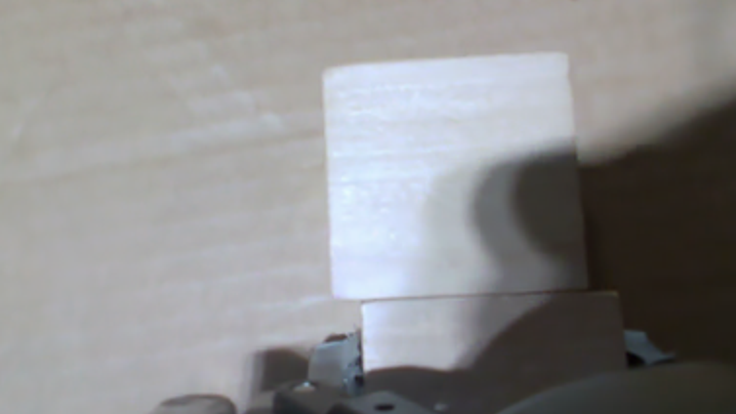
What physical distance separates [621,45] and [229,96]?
0.335 feet

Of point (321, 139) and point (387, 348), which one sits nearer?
point (387, 348)

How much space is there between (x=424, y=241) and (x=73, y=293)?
0.10 meters

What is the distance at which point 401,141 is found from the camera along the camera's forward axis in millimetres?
174

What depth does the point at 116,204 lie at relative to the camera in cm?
22.9

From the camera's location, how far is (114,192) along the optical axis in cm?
22.9

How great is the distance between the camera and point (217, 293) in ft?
0.74

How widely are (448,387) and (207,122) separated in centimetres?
10.0

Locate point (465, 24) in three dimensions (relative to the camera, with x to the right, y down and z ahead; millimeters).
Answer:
(25, -48, 230)

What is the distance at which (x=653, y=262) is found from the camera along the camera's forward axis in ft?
0.73

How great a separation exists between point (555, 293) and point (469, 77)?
0.04 meters

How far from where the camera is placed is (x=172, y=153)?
229mm

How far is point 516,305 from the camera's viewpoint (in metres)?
0.17

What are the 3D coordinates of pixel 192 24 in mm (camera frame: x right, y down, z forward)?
(-47, -49, 232)

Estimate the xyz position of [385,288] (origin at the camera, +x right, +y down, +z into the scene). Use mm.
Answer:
(3, 16, 172)

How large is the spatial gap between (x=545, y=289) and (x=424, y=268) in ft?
0.08

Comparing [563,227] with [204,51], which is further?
[204,51]

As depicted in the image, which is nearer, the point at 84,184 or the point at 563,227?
the point at 563,227

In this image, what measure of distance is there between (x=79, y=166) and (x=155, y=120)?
24 millimetres

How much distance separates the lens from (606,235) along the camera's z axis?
22.4cm

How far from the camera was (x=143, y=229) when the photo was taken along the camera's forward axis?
0.748 feet
